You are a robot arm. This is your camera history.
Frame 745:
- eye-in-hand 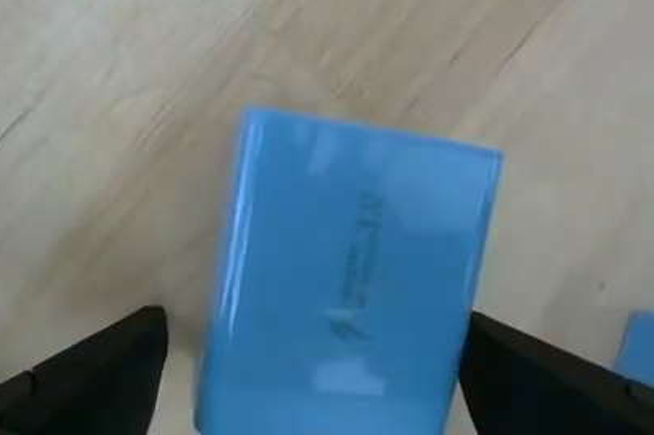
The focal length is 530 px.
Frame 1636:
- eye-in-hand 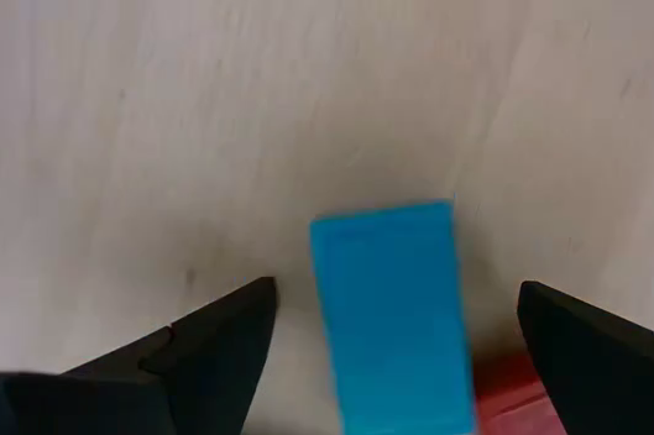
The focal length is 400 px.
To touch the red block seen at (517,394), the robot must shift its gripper 3.3cm right, 2.5cm down and 1.0cm back.
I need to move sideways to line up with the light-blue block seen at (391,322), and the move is 0.2cm left.
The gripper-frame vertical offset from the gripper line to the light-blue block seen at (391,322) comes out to 0.1cm down.
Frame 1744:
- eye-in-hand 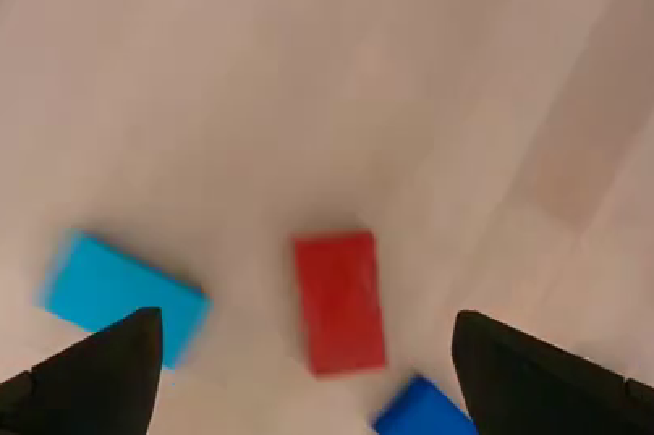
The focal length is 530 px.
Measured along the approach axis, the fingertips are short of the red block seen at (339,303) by 11.3cm.
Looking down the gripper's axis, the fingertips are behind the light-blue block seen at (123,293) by 10.1cm.
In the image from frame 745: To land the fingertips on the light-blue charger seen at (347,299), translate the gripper 0.4cm right, 1.8cm up and 2.1cm back.
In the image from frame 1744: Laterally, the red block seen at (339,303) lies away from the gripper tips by 2.6cm right.
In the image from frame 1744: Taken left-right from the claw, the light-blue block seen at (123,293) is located 6.6cm left.
